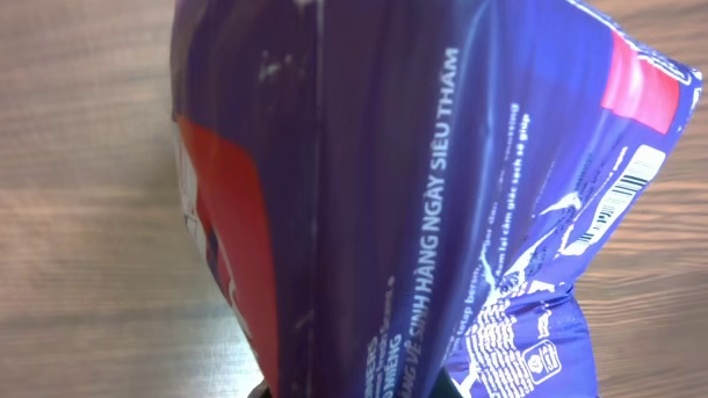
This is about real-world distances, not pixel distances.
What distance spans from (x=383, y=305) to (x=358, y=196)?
0.020 metres

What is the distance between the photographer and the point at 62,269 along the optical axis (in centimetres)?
20.8

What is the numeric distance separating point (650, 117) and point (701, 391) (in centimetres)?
37.2

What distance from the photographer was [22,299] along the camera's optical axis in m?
0.209

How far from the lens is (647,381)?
0.992 feet

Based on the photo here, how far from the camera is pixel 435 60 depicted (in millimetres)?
63

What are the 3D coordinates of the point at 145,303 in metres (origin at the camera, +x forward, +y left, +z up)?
(0.221, 0.124, -0.062)

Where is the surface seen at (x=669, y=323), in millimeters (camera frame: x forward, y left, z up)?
(290, -246, -97)

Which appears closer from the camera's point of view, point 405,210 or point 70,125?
point 405,210

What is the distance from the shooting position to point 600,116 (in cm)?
7.7

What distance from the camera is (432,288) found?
69 millimetres

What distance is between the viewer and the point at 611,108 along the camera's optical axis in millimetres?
78

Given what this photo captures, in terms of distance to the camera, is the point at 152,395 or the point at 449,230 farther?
the point at 152,395

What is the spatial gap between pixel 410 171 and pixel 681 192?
0.295 metres

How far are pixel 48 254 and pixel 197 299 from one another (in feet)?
0.274

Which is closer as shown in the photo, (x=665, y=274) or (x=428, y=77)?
(x=428, y=77)

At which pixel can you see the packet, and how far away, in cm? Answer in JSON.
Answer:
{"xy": [420, 192], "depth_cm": 6.7}

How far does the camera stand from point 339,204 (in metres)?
0.066
